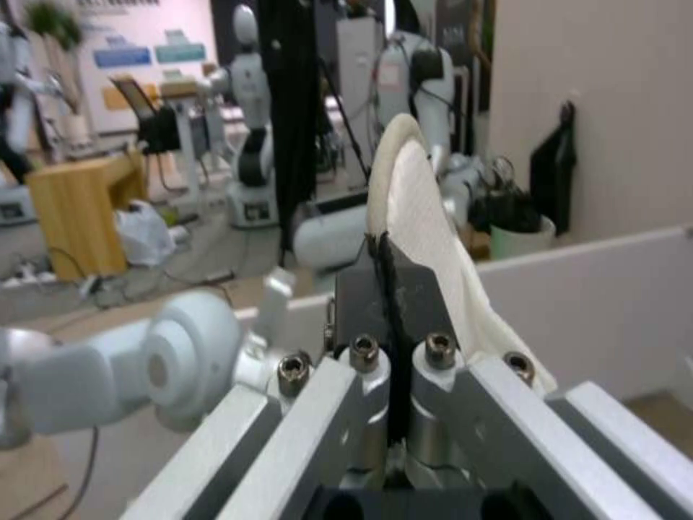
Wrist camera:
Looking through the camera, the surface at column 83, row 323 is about 1.48 m away.
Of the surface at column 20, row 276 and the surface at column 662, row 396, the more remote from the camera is the surface at column 20, row 276.
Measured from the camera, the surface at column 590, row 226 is 1.48 m away.
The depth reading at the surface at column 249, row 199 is 2.20 m.
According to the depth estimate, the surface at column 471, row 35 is 2.24 m from the camera.
